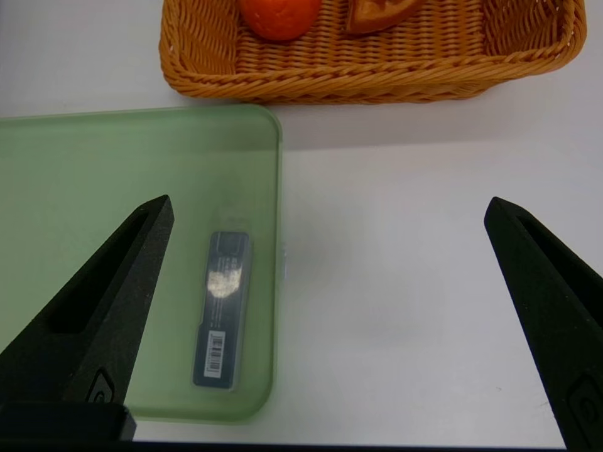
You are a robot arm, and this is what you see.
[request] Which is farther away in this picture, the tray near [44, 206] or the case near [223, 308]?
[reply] tray
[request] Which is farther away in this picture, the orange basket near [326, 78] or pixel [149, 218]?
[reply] orange basket near [326, 78]
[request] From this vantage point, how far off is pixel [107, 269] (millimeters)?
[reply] 88
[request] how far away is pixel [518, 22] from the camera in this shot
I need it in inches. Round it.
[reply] 13
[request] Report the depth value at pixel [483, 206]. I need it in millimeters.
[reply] 334
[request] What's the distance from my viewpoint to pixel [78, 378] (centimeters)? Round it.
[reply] 6
